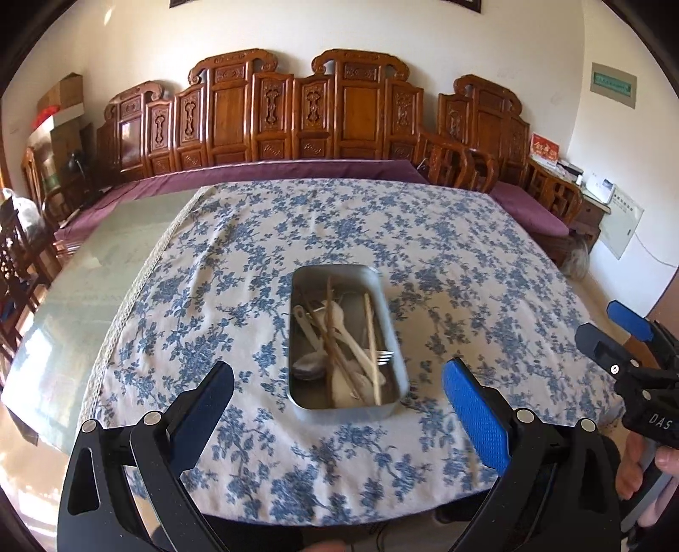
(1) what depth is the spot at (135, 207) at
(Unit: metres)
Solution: approximately 0.642 meters
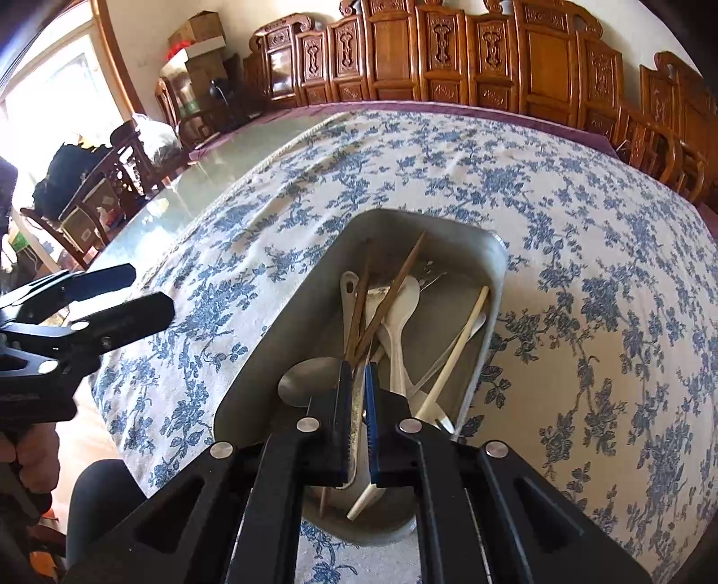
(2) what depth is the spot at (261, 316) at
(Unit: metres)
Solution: approximately 0.244 meters
